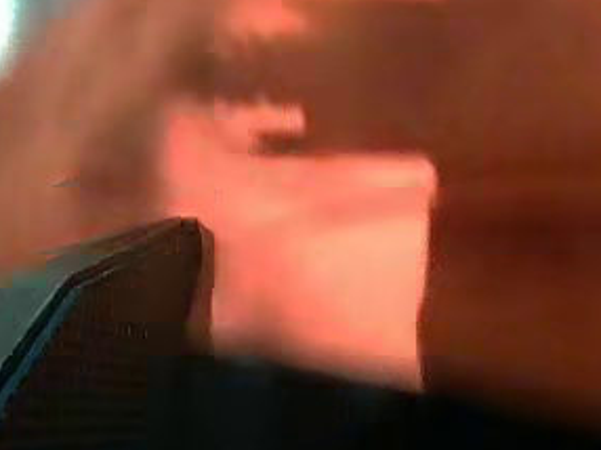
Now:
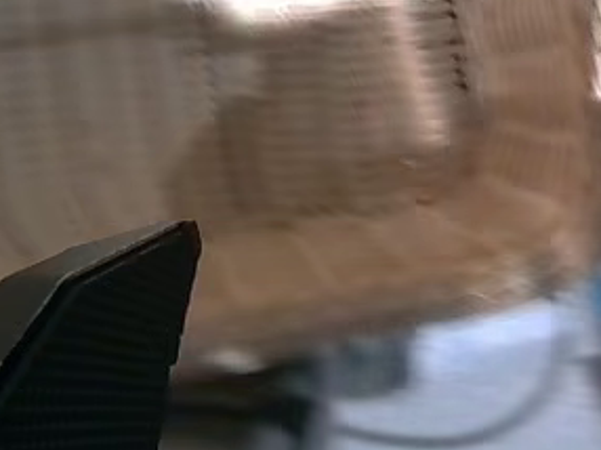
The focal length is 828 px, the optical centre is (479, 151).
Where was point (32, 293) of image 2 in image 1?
on the gripper
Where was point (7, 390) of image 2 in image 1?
on the gripper
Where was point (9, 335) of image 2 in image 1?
on the gripper
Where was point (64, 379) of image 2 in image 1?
on the gripper
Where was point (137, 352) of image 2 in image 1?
on the gripper
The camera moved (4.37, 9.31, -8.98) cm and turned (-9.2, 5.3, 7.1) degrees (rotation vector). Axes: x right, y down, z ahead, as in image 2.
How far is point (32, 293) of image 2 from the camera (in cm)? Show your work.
Same point in image 1: it moves with the camera, so can't triangulate
Depth by eye ≈ 7.7 cm
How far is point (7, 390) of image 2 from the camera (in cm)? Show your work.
Same point in image 1: it moves with the camera, so can't triangulate
Depth by eye ≈ 6.5 cm
